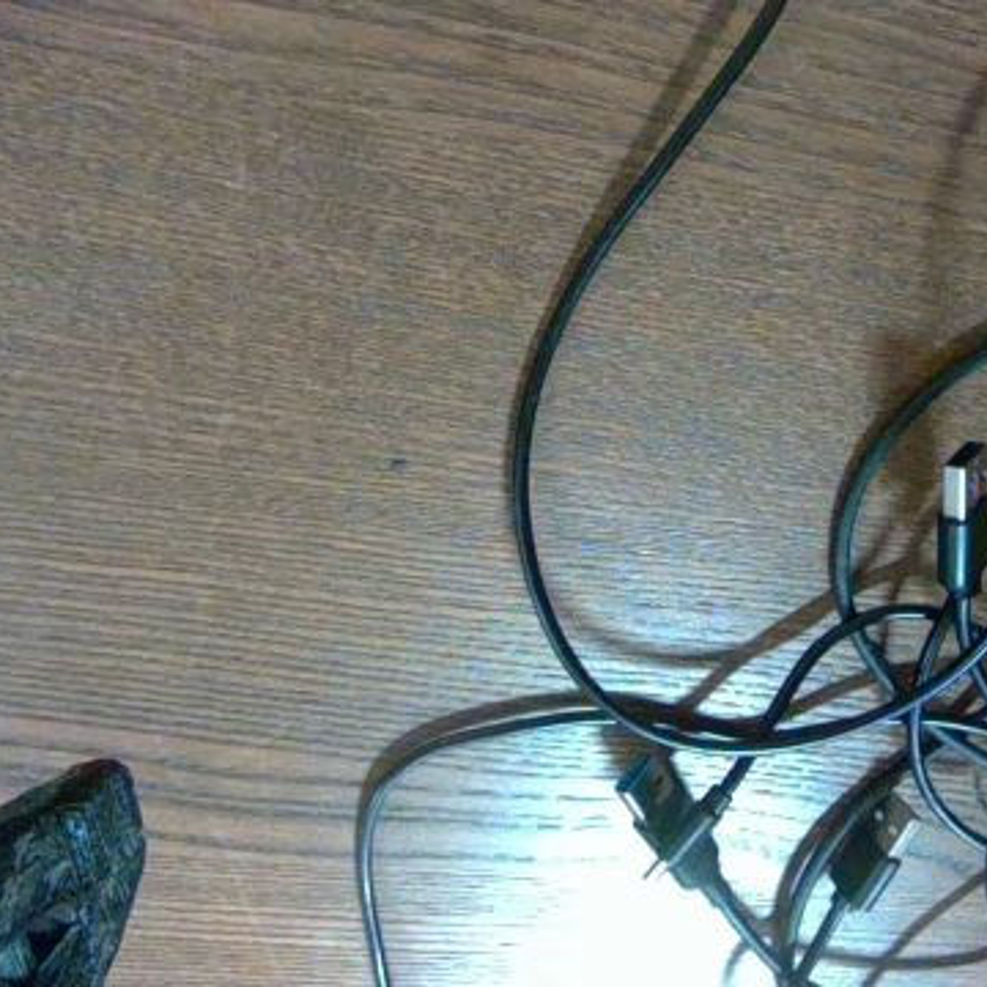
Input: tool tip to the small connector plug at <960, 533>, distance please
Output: Around 134 mm
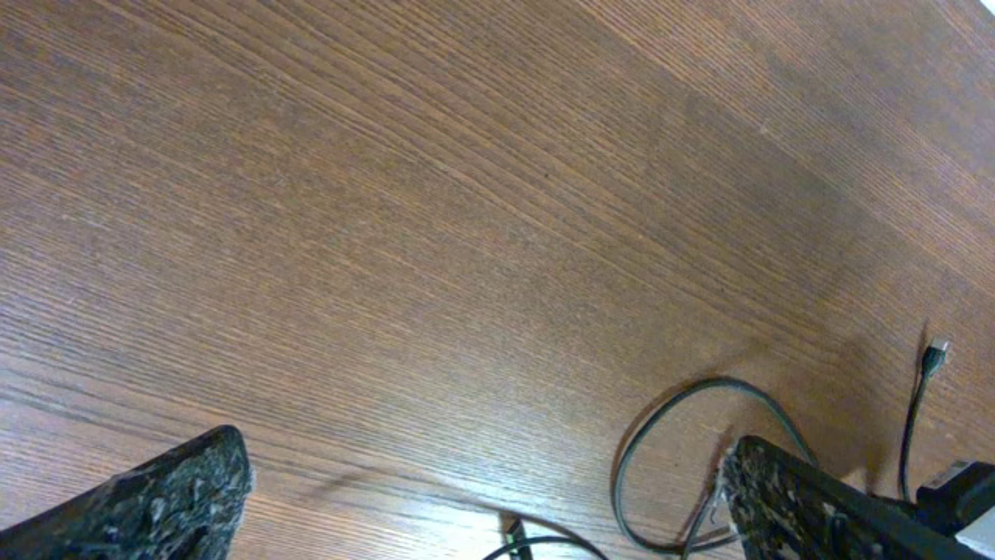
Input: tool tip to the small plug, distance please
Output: Around 403 mm
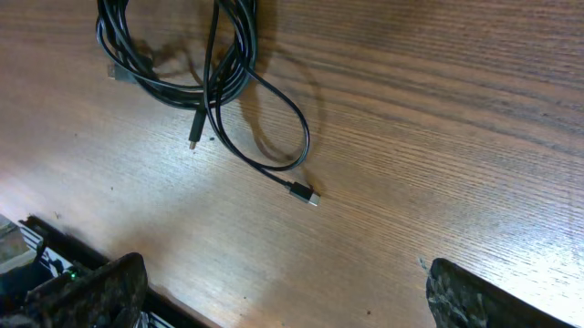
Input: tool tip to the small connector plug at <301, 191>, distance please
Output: Around 127 mm
